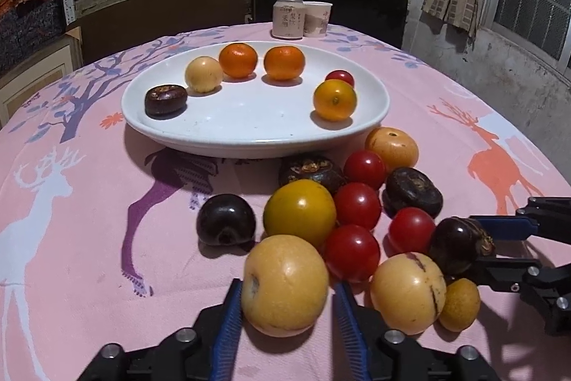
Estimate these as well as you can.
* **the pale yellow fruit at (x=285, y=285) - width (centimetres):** 3.5
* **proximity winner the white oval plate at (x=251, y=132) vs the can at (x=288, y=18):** white oval plate
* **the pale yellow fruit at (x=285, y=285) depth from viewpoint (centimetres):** 9.4
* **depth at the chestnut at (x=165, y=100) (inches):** 7.4
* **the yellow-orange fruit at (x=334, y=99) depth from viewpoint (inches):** 7.4
